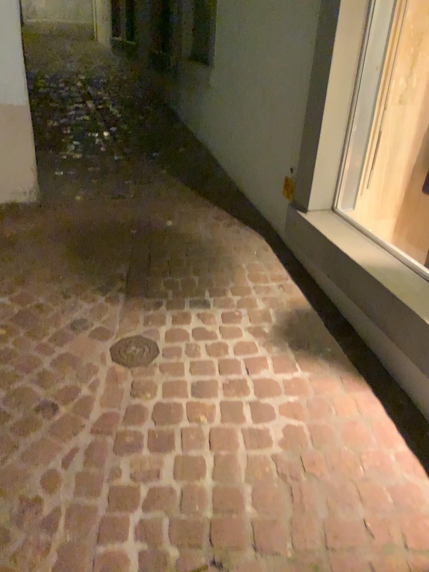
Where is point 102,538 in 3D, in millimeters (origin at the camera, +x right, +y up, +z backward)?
(-297, -693, -1270)

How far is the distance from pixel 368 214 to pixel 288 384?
1.28 meters

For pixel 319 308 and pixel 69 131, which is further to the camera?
pixel 69 131

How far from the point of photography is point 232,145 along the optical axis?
3.54 meters

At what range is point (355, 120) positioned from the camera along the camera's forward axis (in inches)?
93.0

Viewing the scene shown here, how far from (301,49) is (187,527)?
2229mm

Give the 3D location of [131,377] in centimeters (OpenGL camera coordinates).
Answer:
(-31, -37, -179)

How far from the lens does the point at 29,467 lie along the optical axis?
1421mm

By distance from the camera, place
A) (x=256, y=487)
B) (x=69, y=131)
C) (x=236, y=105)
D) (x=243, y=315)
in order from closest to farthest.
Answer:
1. (x=256, y=487)
2. (x=243, y=315)
3. (x=236, y=105)
4. (x=69, y=131)

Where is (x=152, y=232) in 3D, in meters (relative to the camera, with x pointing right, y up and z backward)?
(-0.36, 0.28, -2.81)

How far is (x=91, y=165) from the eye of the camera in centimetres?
370

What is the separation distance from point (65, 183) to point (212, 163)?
1229mm

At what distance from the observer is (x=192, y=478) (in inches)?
56.5

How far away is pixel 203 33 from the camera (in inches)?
161

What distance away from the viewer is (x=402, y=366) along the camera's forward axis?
1.78 m

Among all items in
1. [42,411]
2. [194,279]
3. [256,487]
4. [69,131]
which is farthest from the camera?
[69,131]

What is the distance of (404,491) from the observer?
1.43 metres

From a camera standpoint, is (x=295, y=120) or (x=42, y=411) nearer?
(x=42, y=411)

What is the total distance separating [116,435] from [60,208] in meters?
1.80

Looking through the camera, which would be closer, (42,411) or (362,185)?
(42,411)

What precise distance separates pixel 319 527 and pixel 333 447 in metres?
0.29

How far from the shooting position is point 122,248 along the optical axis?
2.61 meters

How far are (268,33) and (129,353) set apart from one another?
6.64ft
